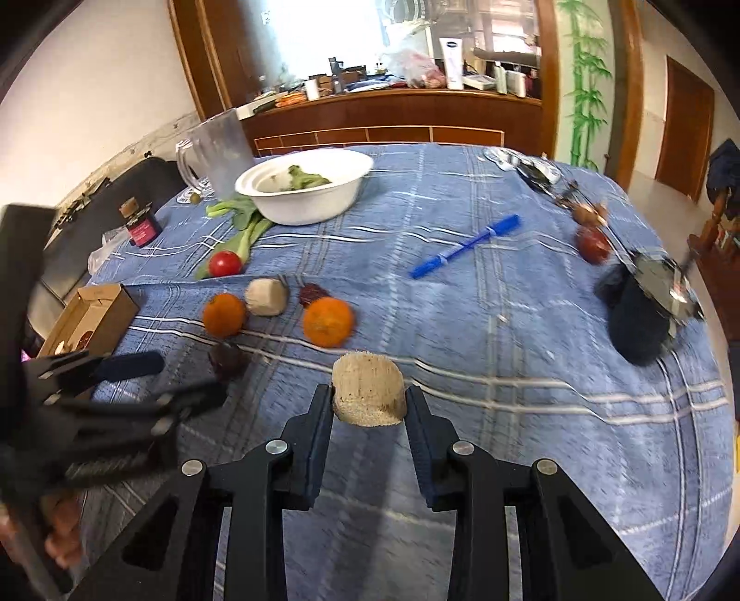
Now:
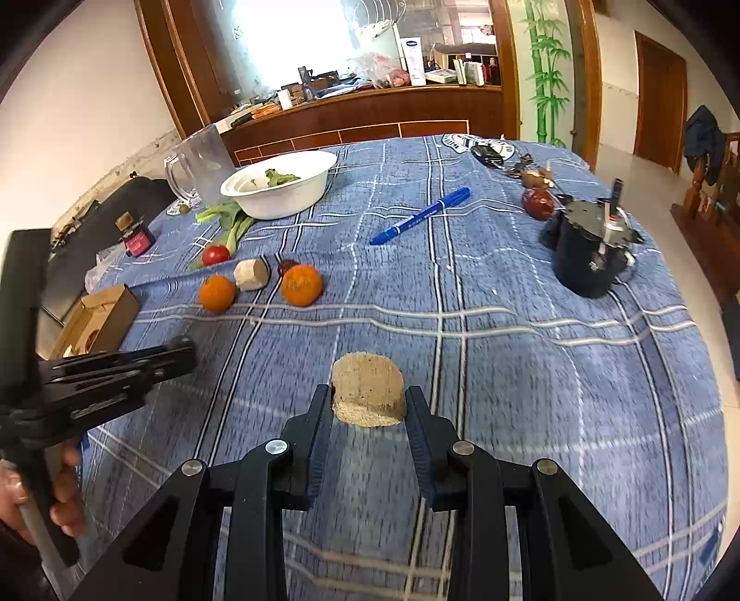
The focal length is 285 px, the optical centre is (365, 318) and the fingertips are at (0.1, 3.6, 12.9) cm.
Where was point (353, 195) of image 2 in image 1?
[388, 207]
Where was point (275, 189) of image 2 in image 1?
[298, 193]
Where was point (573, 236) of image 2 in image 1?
[639, 301]
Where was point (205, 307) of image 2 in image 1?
[209, 329]
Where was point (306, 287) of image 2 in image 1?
[336, 329]
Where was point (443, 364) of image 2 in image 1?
[493, 441]
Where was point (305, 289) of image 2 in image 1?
[334, 331]
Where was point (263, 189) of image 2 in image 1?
[285, 192]
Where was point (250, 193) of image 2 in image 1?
[269, 195]
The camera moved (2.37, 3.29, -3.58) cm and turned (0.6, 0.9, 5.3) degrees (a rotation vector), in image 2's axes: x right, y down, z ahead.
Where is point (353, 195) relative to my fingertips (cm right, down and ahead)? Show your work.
In image 1: (388, 207)
Lens distortion: too large to triangulate
Depth by eye ≈ 32.3 cm
Right of the camera ≈ -1.5 cm
Down from the camera ≈ -15.0 cm
From the fingertips = (right, down, depth) - fingertips = (-1.5, -15.0, 32.3) - (0.1, 3.6, 12.9) = (-1.6, -18.6, 19.4) cm
Is that point where the fingertips would close? no
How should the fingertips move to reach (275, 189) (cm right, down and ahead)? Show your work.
In image 1: (298, 193)
Lens distortion: too large to triangulate
Depth by eye ≈ 26.8 cm
Right of the camera ≈ -9.5 cm
Down from the camera ≈ -13.7 cm
From the fingertips = (right, down, depth) - fingertips = (-9.5, -13.7, 26.8) - (0.1, 3.6, 12.9) = (-9.6, -17.3, 13.9) cm
Is that point where the fingertips would close? no
